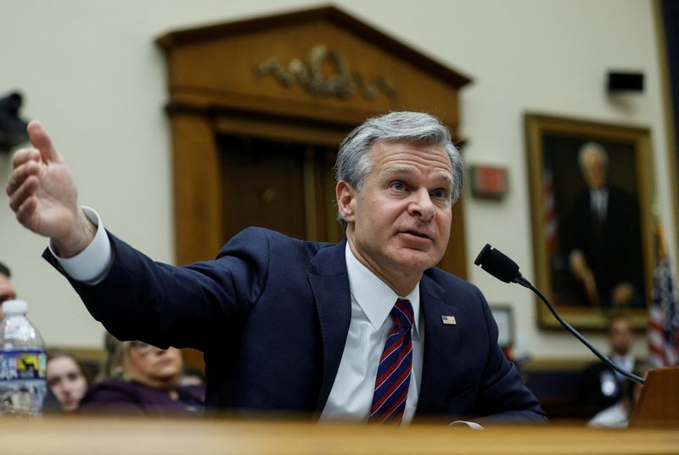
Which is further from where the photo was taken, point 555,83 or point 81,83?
point 555,83

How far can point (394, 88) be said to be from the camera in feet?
27.0

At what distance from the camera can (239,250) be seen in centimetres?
242

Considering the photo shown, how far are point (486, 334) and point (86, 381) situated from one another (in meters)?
2.88

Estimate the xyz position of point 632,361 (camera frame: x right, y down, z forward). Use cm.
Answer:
(245, 112, 837)

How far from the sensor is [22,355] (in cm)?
256

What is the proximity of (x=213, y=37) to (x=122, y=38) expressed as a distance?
2.19 ft

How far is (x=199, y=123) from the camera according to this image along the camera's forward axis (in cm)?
711

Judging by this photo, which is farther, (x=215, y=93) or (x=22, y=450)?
(x=215, y=93)

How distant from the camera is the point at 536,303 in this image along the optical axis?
29.0 ft

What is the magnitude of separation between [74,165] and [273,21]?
6.35 feet

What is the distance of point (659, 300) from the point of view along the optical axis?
8.60 metres

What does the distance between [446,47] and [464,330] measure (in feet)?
21.0

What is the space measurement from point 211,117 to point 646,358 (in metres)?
4.64

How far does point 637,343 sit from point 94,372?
212 inches

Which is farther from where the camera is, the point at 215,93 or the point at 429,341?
the point at 215,93

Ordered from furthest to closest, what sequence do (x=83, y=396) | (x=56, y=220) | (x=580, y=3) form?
(x=580, y=3), (x=83, y=396), (x=56, y=220)

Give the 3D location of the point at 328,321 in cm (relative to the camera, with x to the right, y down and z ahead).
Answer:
(-3, 22, 239)

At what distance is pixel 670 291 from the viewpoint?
857cm

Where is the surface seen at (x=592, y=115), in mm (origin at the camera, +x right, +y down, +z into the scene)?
(2408, -1061, 9516)

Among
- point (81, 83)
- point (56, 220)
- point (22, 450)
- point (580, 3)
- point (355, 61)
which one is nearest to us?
point (22, 450)

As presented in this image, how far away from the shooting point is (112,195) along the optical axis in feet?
22.0

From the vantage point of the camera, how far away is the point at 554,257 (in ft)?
29.6
